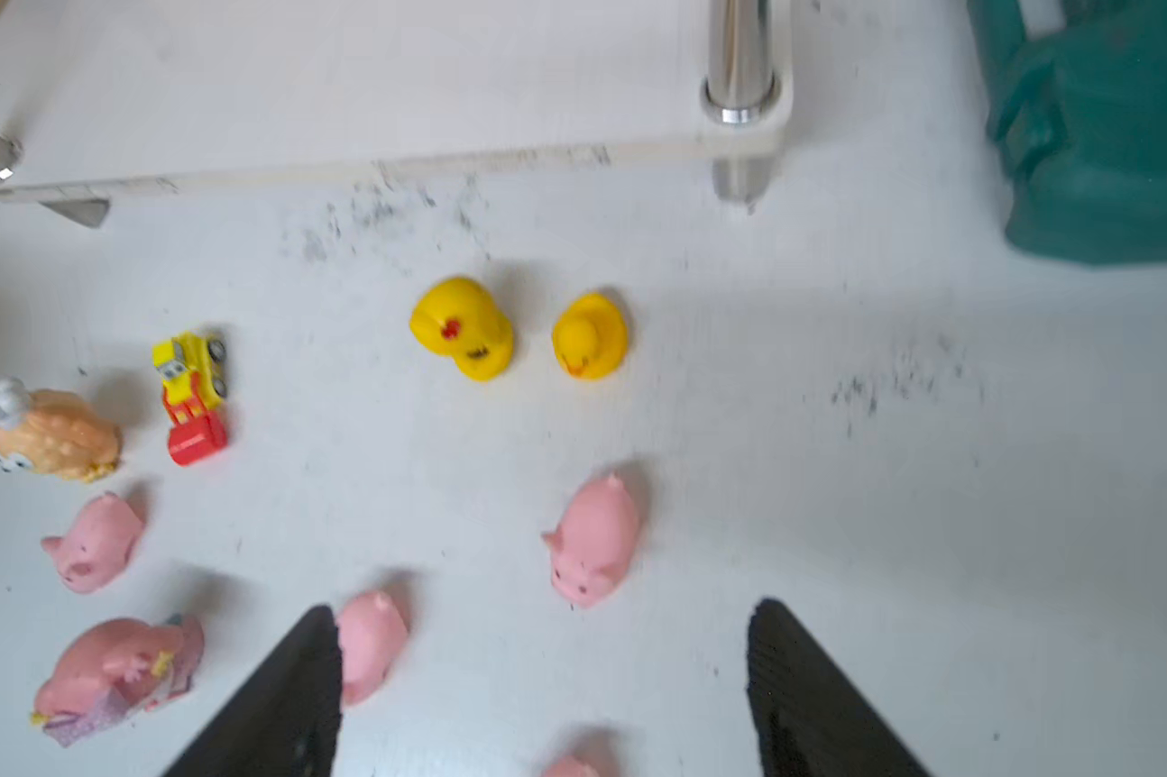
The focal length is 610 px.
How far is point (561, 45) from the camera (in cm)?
31.3
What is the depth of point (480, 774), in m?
0.250
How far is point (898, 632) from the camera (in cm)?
22.8
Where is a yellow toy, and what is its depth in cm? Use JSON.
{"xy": [459, 324], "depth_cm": 28.6}
